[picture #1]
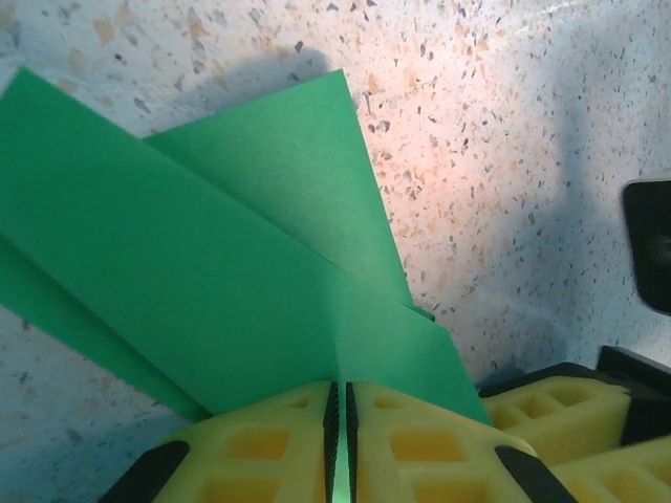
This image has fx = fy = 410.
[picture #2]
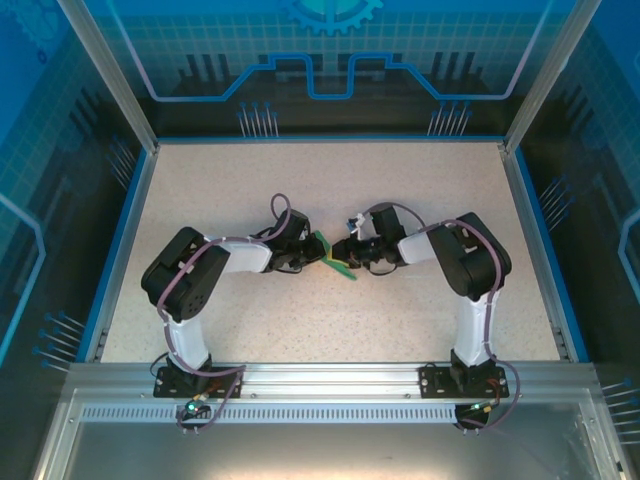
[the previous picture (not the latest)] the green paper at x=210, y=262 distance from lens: 73 mm.
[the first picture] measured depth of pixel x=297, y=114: 80 mm.
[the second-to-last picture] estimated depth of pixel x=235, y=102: 75 mm.
